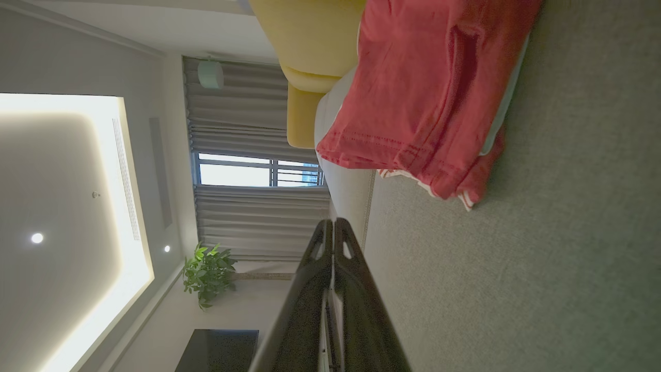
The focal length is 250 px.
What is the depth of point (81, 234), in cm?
220.2
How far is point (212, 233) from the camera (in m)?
4.01
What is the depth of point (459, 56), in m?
0.13
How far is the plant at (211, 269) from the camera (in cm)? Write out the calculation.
Actual size ≈ 70.3 cm
Endpoints: (184, 288), (229, 258)
Size in pixels = √((229 - 184)² + (288 - 258)²) = 54 px
Depth = focal length · actual size / size in pixels = 250 · 70.3 / 54 = 325.5 cm
